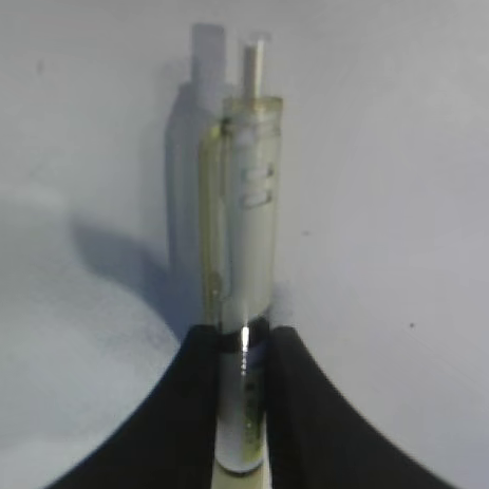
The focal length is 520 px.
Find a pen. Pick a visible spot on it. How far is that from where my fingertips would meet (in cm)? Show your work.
Where the fingertips would meet: at (242, 365), depth ≈ 12.0 cm
Pen: at (240, 146), depth ≈ 9.4 cm
Forward = object depth − fingertip depth = 9.4 − 12.0 = -2.6 cm
Right of the fingertips ≈ -0.1 cm
Down from the fingertips ≈ -4.7 cm
Straight-line distance = √(forward² + right² + down²) = √((-2.6)² + (-0.1)² + (-4.7)²) = 5.4 cm
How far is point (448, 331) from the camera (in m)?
0.133
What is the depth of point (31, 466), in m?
0.129
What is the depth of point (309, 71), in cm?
10.5
